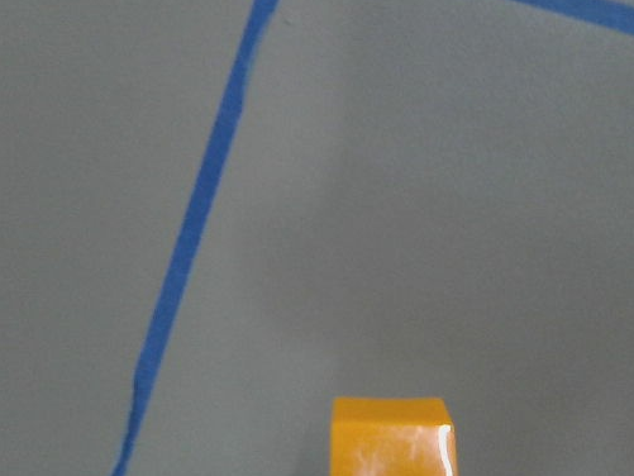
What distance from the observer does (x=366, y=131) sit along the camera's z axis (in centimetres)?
23.3

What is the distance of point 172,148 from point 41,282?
3.23 inches

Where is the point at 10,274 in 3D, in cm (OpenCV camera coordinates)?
(-13.2, 1.6, 25.9)

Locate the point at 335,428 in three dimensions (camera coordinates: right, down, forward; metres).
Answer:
(0.005, 0.048, 0.148)

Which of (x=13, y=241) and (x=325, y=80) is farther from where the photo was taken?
(x=13, y=241)

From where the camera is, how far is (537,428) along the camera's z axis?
8.77 inches

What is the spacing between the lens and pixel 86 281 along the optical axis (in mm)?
254

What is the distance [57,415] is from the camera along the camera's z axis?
0.842 ft

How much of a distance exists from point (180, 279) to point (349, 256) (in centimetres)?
7.2

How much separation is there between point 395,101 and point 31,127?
155mm

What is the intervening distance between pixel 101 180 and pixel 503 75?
16.9 centimetres

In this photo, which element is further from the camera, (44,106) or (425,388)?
(44,106)

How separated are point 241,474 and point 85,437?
0.230ft

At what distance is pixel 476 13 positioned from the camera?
0.739 feet

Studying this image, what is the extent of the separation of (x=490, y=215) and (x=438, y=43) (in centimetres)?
7.0

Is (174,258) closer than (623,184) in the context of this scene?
No

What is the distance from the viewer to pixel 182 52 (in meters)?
0.245

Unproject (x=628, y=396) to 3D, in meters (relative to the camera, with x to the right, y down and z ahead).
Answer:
(0.119, 0.061, 0.217)

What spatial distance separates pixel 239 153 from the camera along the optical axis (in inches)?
9.51

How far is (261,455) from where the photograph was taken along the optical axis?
0.791 feet

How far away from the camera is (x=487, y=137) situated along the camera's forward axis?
22.5cm
